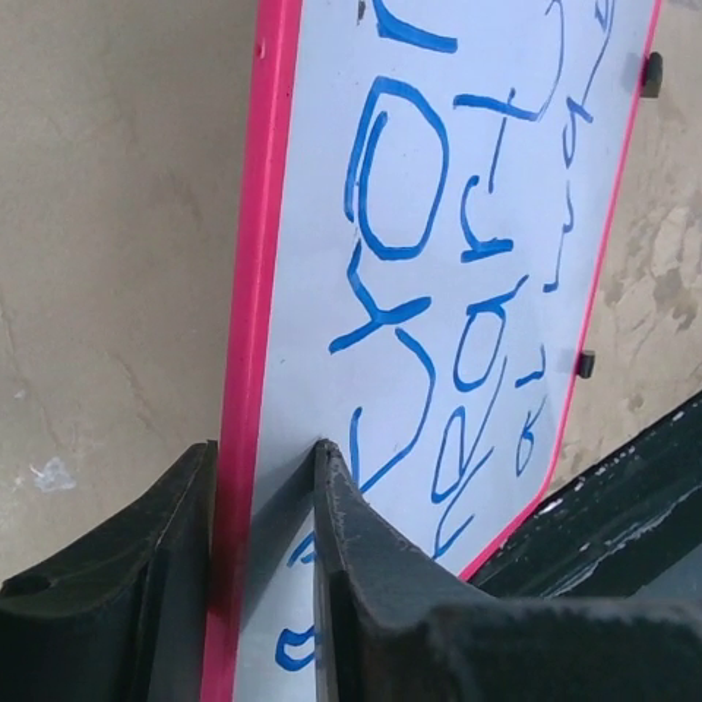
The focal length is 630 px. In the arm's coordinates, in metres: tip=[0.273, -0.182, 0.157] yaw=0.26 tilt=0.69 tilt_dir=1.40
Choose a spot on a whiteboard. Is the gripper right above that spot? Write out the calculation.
Whiteboard: pixel (430, 186)
Where the gripper would land: (262, 459)
Offset right in the image ≈ 0.050 m
Offset up in the image ≈ 0.064 m
Image right, in the arm's axes = (cos(yaw), sin(yaw)) = (cos(0.26), sin(0.26)) = (0.966, 0.257)
Image up, in the arm's axes = (-sin(yaw), cos(yaw)) = (-0.257, 0.966)
Move = offset right * image right + offset up * image up = 0.050 * (0.966, 0.257) + 0.064 * (-0.257, 0.966) = (0.032, 0.075) m
New position = tip + move = (0.273, -0.182) + (0.032, 0.075) = (0.305, -0.107) m
Distance to move = sqrt(0.032^2 + 0.075^2) = 0.082 m
Lined up (within 0.02 m)? 0.082 >= 0.02, so no
